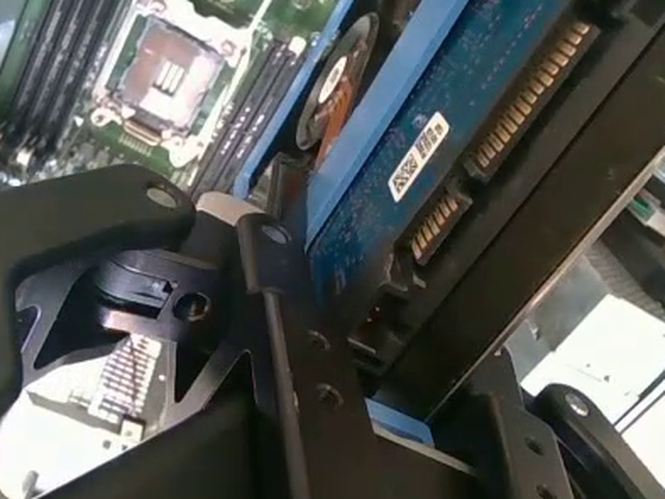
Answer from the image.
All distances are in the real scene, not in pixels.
Q1. The point at (503, 481) is how far from the point at (12, 73)? Round it.
A1. Roughly 0.42 m.

Q2. Which is nearest the camera out of the point at (80, 100) and the point at (412, 229)?
A2. The point at (412, 229).

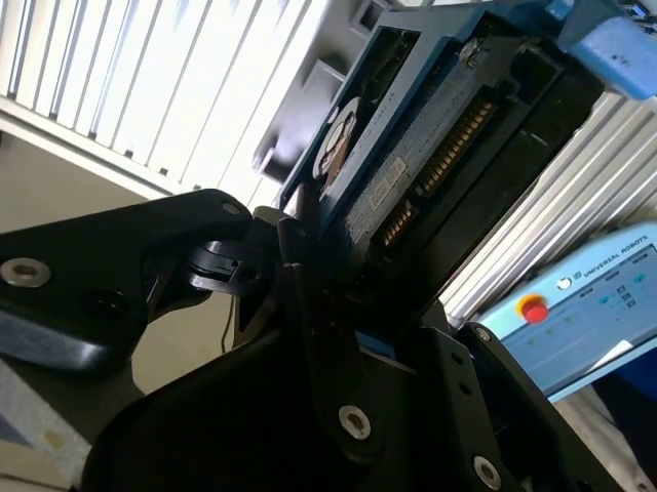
Q3. The point at (26, 207) is how far from the point at (230, 112)? Round it.
A3. Roughly 1.29 m.

Q4. Which is nearest the camera out of the point at (26, 207) and the point at (147, 404)?
A4. The point at (147, 404).

